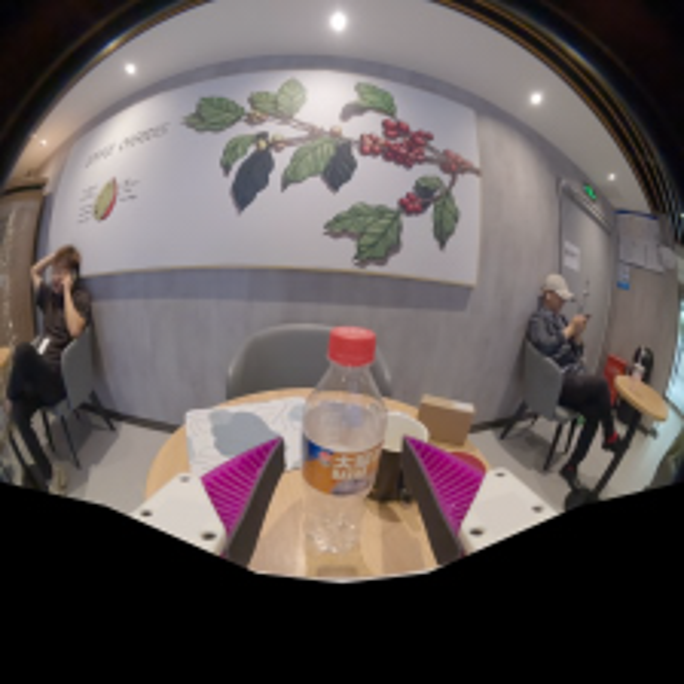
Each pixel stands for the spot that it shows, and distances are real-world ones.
Input: How far is point (163, 297) away from point (444, 233)? Round it.
Output: 150 centimeters.
Input: How far is point (141, 410) away from point (291, 404)? Round it.
Output: 145 centimeters.
Input: How far is point (346, 548) away from point (135, 248)? Round it.
Output: 149 centimeters.
Input: Which is at a greater distance from the camera, point (352, 166) or point (291, 404)?
Output: Point (352, 166).
Input: Tell me how far into the scene point (141, 410) sits, measured from the camera. Round it.
Output: 131 centimeters.
